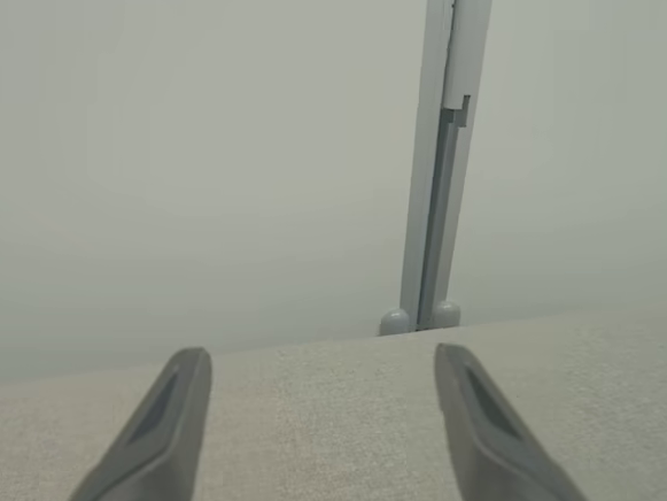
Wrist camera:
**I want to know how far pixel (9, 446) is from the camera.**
293 millimetres.

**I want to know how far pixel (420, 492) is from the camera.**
258 millimetres.

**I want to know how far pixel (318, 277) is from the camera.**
691 millimetres.

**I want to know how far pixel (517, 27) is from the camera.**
670 millimetres.

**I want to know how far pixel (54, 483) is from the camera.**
264 millimetres.

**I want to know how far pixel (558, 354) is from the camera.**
395 millimetres.

